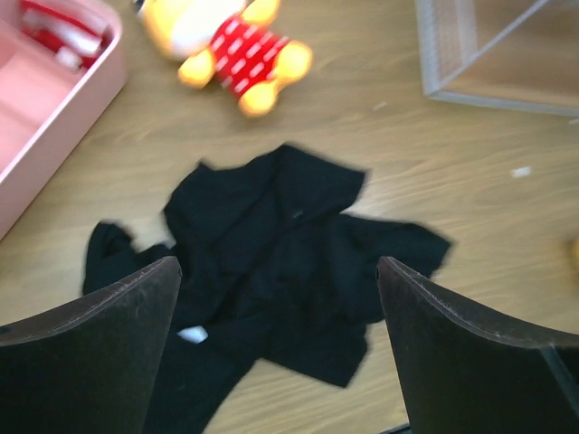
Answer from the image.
(1) At what distance from the camera does the spot at pixel (204, 385) appear in cm?
Solution: 34 cm
(2) Which object lies further away from the lens, the spot at pixel (455, 228) or the spot at pixel (328, 261)?
Solution: the spot at pixel (455, 228)
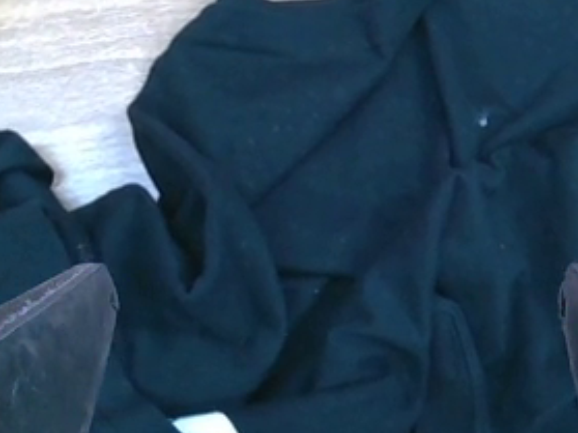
(3) At what distance from the camera does the spot at pixel (531, 347) appear in cm?
Solution: 32 cm
(4) Which object lies further away from the lens, the spot at pixel (204, 228) or the spot at pixel (419, 61)?
Solution: the spot at pixel (419, 61)
